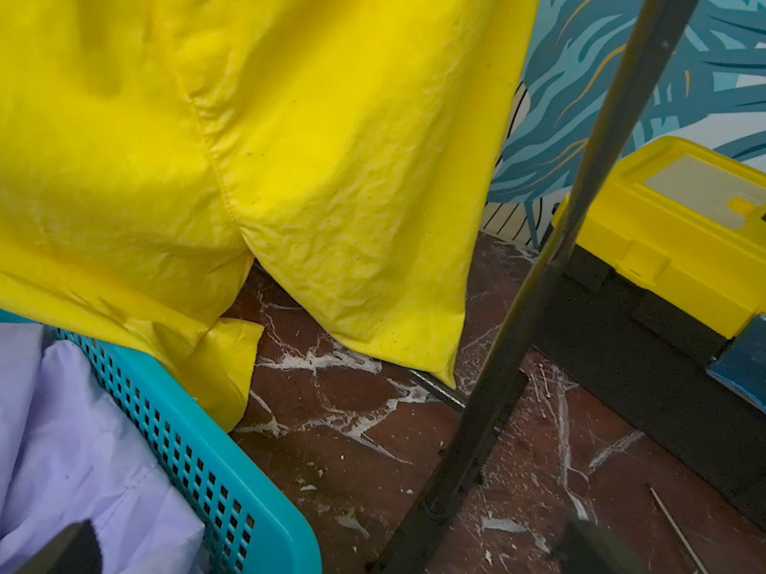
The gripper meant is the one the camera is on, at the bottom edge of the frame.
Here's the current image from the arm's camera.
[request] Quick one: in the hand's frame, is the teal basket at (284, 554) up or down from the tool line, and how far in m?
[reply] down by 0.128
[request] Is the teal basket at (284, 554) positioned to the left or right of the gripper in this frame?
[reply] left
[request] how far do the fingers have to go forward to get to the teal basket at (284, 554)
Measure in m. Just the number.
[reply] 0.086
